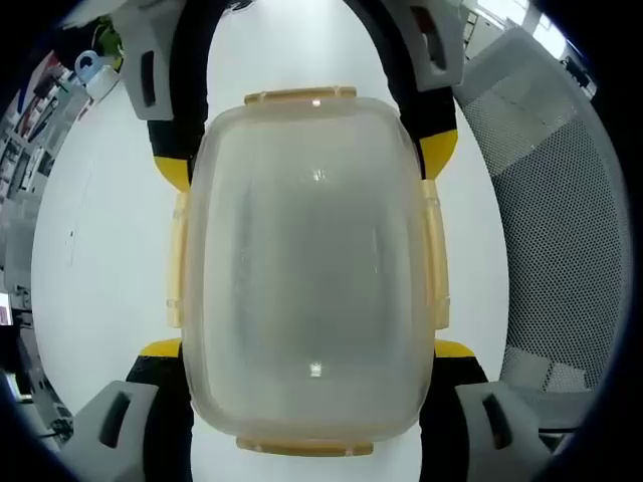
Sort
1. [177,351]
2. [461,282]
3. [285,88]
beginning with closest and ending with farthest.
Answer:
[177,351]
[461,282]
[285,88]

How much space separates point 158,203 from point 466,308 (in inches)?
11.66

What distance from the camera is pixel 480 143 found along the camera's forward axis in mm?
192

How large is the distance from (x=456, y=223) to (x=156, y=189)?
28.7 cm

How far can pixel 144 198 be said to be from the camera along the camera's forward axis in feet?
0.556

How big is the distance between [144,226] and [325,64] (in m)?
0.277

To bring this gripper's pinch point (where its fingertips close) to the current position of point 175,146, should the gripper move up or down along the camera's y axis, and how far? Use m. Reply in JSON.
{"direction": "up", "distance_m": 0.094}

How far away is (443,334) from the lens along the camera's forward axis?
5.22 inches

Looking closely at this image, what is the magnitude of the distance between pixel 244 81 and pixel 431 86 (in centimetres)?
24.0

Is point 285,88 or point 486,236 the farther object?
point 285,88

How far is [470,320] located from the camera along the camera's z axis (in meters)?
0.133

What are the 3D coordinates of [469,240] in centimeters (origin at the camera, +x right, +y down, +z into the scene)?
(13.0, -0.2, 14.7)

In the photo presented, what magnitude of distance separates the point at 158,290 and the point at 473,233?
28.3cm

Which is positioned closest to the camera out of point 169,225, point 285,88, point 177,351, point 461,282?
point 177,351

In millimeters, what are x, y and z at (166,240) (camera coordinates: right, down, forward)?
(-135, -2, 158)

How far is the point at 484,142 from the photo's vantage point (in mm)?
185

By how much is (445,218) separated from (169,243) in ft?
0.780

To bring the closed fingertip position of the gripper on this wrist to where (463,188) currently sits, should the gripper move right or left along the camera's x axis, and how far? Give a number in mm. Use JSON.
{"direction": "right", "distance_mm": 137}

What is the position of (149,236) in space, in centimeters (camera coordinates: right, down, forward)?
(-16.2, -0.6, 16.0)

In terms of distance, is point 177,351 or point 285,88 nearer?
point 177,351

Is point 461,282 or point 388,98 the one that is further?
point 388,98

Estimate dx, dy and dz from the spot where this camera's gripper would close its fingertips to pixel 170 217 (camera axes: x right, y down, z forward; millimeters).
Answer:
(-132, -74, 38)

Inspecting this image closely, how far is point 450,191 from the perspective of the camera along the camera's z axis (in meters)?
0.156

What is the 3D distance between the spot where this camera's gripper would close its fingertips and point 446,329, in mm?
106

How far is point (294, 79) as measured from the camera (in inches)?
7.47

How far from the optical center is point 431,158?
3.24 inches

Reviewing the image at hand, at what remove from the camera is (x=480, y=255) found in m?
0.144
